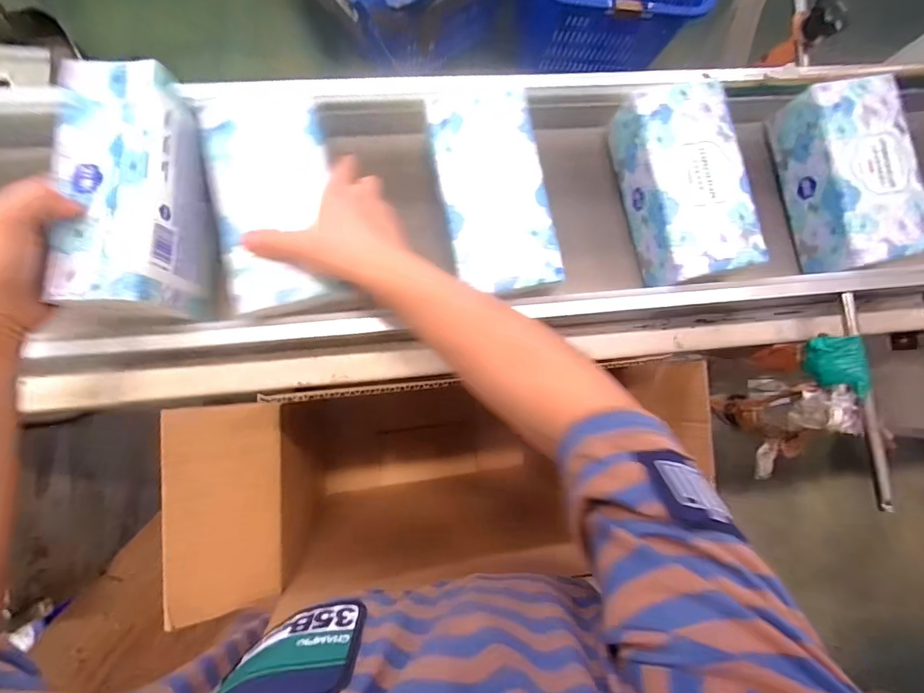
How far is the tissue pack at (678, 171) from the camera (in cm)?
41.7
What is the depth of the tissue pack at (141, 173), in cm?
34.7
